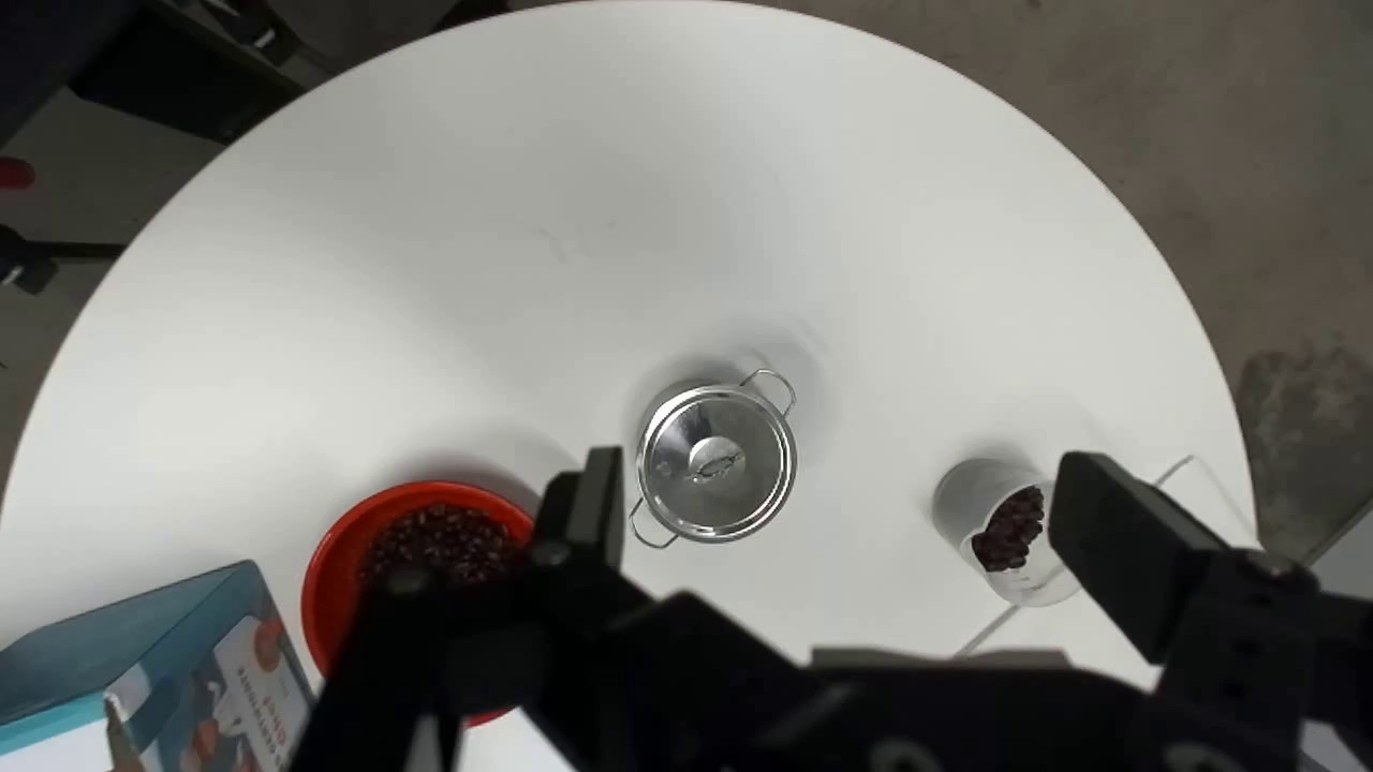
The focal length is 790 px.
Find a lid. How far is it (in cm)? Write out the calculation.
Location: (717, 446)
Endpoints: (637, 463), (795, 463)
Span in the image = 795 - 637 = 158 px
Physical span ≈ 9.7 cm
Depth = focal length × physical span / span in the image = 790 × 9.7 / 158 = 48.5 cm
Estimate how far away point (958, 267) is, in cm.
55.8
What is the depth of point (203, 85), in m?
0.55
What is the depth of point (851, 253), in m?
0.55
